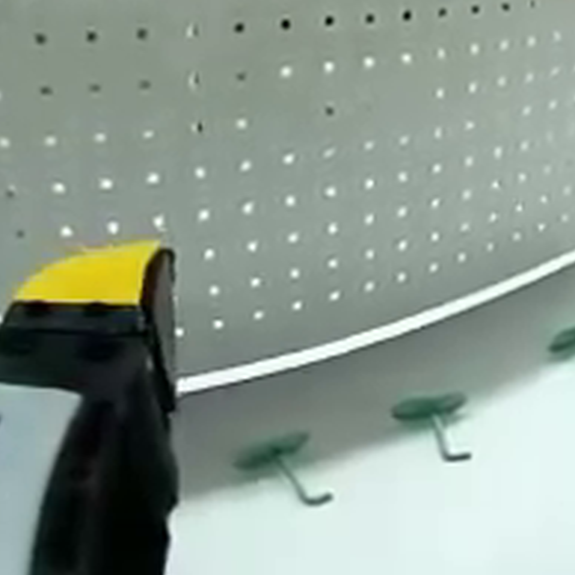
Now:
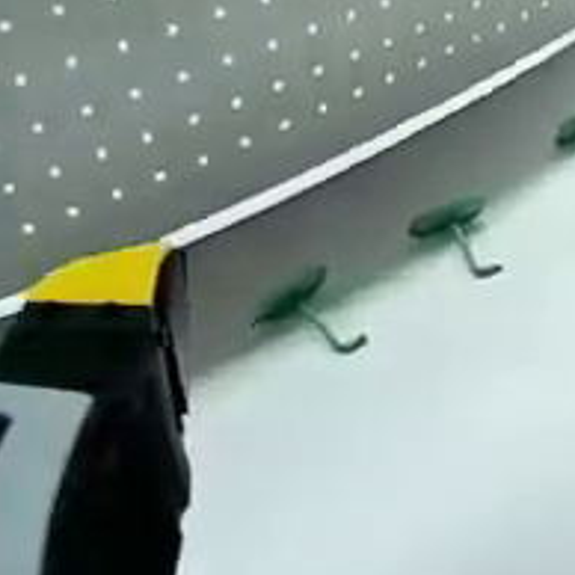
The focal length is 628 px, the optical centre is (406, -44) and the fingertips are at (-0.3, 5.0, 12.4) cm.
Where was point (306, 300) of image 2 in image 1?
[285, 456]
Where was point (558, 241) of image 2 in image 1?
[535, 435]
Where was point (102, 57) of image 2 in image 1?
[133, 185]
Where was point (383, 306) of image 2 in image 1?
[356, 474]
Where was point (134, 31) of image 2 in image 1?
[166, 168]
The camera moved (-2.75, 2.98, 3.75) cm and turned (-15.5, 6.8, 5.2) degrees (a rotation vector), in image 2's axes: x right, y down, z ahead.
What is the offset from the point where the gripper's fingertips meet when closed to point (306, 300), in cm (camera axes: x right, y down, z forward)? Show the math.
Match in image 1: (285, 456)
Lens distortion: too large to triangulate
Estimated depth ≈ 27.3 cm
Right of the camera ≈ -4.9 cm
Down from the camera ≈ 16.9 cm
Offset = (right, down, depth) − fingertips = (-4.9, 16.9, 27.3) − (-0.3, 5.0, 12.4) = (-4.6, 11.9, 14.9) cm
Between the fingers? no
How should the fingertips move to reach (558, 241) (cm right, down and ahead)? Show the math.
Match in image 1: (535, 435)
Lens distortion: too large to triangulate
Estimated depth ≈ 30.6 cm
Right of the camera ≈ 8.2 cm
Down from the camera ≈ 15.3 cm
Offset = (right, down, depth) − fingertips = (8.2, 15.3, 30.6) − (-0.3, 5.0, 12.4) = (8.5, 10.3, 18.2) cm
Between the fingers? no
